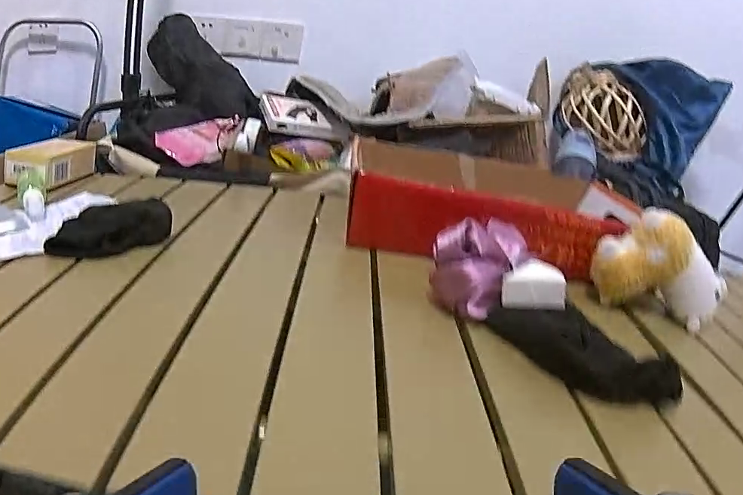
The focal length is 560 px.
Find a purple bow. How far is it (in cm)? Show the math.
Position in the image: (475, 254)
Opposite edges: (437, 236), (500, 283)
Apparent size = sqrt((500 - 437)^2 + (283 - 236)^2) = 79 px
True size ≈ 5.7 cm
Depth = focal length * true size / apparent size = 560 * 5.7 / 79 = 40.4 cm
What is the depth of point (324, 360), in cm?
32.6
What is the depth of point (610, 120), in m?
1.039
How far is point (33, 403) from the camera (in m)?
0.239
